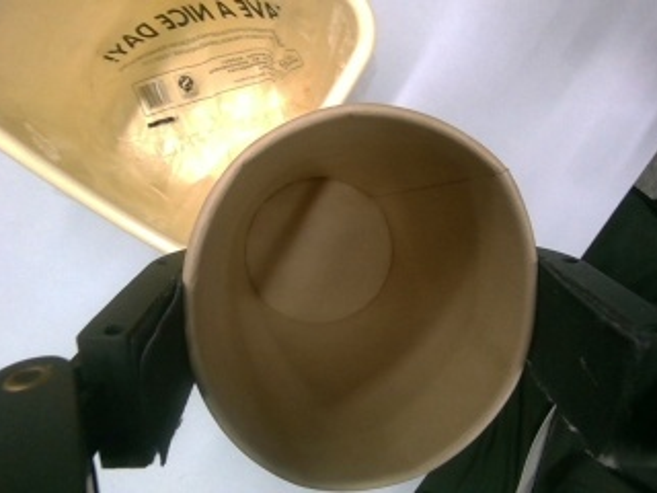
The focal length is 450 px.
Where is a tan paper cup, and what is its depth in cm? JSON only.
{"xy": [362, 257], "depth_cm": 15.9}
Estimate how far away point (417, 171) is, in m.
0.097
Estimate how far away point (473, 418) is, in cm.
7.9
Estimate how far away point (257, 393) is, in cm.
9.0
